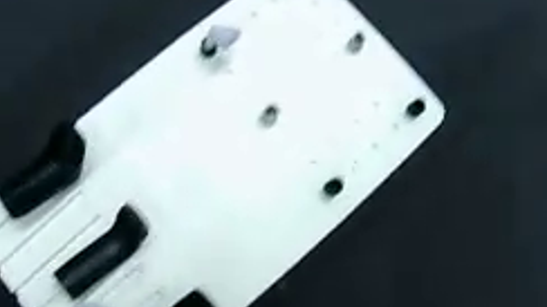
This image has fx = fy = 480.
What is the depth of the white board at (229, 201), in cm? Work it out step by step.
Real size ≈ 15.7 cm
Edges: (126, 84), (289, 269)
Size in pixels = √((289 − 126)² + (269 − 84)²) = 247 px
Distance from the camera = focal length × real size ÷ size in pixels = 480 × 15.7 ÷ 247 = 30.5 cm
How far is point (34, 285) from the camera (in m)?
0.272
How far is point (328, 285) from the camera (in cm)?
29.4
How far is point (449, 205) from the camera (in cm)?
30.9
